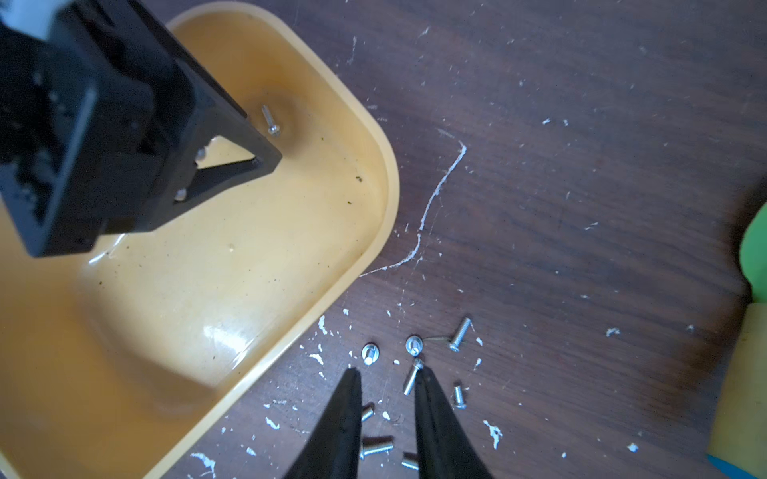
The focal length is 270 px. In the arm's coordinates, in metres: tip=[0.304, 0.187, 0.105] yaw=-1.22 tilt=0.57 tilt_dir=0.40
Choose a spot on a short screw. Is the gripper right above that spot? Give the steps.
Short screw: at (416, 361)
Spot straight below the gripper: (389, 326)
Gap right in the picture ≈ 0.019 m
Gap up in the picture ≈ -0.023 m
Picture right, in the arm's axes = (cos(yaw), sin(yaw)) = (cos(-1.22), sin(-1.22)) = (0.344, -0.939)
Picture up, in the arm's axes = (-sin(yaw), cos(yaw)) = (0.939, 0.344)
Move = gap right · picture right + gap up · picture up = 0.019 · (0.344, -0.939) + (-0.023) · (0.939, 0.344) = (-0.015, -0.026) m
Target = tip + move = (0.304, 0.187) + (-0.015, -0.026) = (0.289, 0.161) m
Distance to move = √((-0.015)² + (-0.026)²) = 0.030 m
Lined up (within 0.02 m)? 0.030 ≥ 0.02, so no
